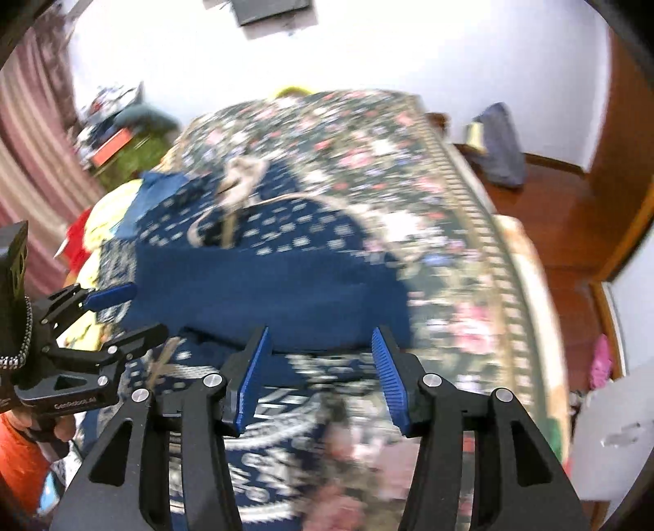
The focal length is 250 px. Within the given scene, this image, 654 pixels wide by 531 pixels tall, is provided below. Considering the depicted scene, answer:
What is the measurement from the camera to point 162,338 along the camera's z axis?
0.152m

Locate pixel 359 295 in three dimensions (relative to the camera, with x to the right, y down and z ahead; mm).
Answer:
(37, 24, 229)

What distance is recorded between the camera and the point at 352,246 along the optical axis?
0.270 m

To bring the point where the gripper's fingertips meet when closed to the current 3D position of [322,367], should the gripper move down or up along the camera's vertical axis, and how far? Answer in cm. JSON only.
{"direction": "down", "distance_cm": 4.4}

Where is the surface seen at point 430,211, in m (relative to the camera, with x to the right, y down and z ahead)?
(0.154, -0.081, 0.318)

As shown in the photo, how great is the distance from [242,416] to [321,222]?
0.251m

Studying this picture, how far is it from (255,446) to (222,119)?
2.522 ft

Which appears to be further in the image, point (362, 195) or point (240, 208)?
point (362, 195)

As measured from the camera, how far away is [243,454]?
0.148 m

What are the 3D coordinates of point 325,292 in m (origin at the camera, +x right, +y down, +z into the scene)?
(0.006, 0.022, 0.246)

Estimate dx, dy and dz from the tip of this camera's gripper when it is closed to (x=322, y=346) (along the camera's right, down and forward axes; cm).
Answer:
(0.1, 2.8, 7.8)

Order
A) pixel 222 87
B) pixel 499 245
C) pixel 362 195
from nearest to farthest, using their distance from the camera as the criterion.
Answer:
pixel 499 245, pixel 362 195, pixel 222 87

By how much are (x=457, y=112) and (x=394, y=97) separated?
34.13 inches

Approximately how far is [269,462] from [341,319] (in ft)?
0.447

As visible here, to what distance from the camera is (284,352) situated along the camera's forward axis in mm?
217

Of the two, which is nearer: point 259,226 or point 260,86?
point 259,226

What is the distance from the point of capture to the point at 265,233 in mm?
320

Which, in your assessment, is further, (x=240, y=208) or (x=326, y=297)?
(x=240, y=208)

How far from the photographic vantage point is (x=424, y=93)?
41.10 inches

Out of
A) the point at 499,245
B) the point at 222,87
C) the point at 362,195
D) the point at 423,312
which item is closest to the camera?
the point at 423,312

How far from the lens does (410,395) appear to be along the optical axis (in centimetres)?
7.0

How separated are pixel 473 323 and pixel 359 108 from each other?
54.7 centimetres

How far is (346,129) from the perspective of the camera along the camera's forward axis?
0.487 meters

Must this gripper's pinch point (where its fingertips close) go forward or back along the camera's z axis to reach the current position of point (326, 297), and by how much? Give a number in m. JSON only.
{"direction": "forward", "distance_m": 0.110}

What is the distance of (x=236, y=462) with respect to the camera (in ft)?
0.466

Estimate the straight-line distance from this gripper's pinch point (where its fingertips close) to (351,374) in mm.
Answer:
80

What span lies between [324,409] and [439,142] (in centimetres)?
57.9
